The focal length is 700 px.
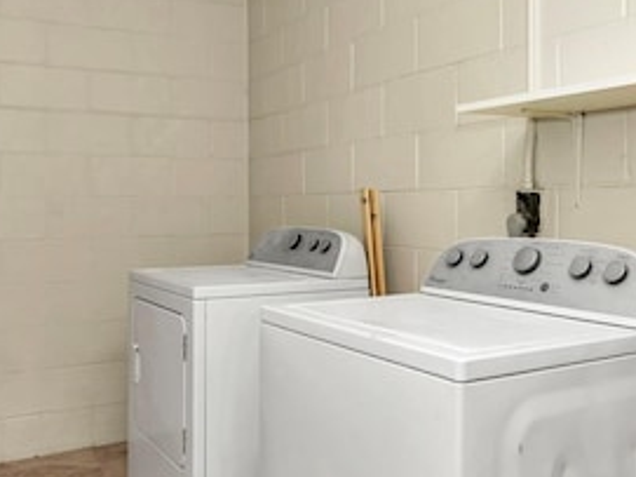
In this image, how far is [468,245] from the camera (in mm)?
1843

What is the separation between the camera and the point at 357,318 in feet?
4.79

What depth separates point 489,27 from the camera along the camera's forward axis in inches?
81.2

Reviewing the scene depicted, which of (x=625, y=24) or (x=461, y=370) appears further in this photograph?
(x=625, y=24)

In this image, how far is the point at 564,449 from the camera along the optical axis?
4.04 feet

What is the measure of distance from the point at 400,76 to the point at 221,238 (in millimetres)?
1396

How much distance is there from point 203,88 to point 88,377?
1465 mm

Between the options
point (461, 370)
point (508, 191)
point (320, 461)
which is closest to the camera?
point (461, 370)

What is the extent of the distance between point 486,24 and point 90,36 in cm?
188

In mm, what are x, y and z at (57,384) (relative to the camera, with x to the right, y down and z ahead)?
(-1168, 646, 3087)

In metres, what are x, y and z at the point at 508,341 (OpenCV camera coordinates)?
(0.33, 0.18, 1.24)

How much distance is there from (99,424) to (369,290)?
1.56 meters

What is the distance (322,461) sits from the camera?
1.40 m

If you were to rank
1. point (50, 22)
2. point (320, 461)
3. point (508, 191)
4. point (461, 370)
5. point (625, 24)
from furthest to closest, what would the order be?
point (50, 22), point (508, 191), point (625, 24), point (320, 461), point (461, 370)

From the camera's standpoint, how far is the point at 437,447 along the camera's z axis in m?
1.14

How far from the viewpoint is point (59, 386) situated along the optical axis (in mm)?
3090

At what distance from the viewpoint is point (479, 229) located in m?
2.13

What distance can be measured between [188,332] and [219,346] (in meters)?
0.10

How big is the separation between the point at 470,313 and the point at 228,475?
100 centimetres

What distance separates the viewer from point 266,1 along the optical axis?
129 inches

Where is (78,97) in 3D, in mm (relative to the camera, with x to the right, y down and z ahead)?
(-1089, -641, 3079)

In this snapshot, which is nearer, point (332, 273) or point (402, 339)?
point (402, 339)

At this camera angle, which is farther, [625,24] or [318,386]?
[625,24]
